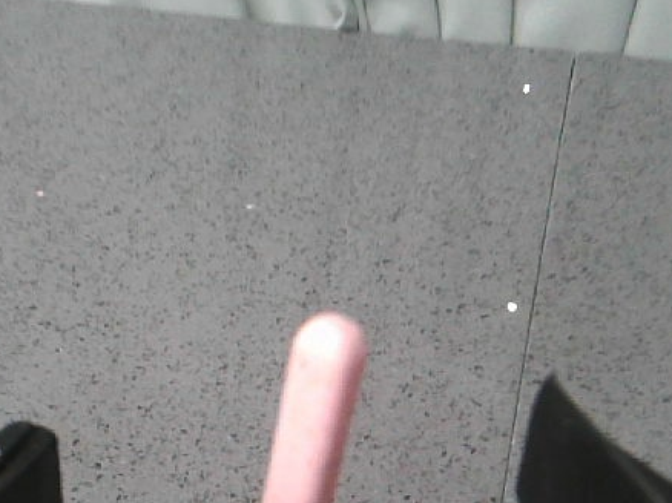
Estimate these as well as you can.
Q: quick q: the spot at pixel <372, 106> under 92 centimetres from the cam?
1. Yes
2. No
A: 1. Yes
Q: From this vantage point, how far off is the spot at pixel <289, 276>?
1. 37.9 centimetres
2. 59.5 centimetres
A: 1. 37.9 centimetres
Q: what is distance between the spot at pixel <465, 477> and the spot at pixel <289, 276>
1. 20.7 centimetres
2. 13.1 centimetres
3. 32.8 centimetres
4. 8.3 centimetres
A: 2. 13.1 centimetres
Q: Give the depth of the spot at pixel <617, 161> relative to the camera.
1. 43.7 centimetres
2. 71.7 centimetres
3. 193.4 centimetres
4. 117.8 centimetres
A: 1. 43.7 centimetres
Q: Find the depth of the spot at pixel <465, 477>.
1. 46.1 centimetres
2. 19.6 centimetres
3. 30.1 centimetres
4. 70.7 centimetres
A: 3. 30.1 centimetres
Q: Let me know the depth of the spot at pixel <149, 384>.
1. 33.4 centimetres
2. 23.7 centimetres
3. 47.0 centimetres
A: 1. 33.4 centimetres
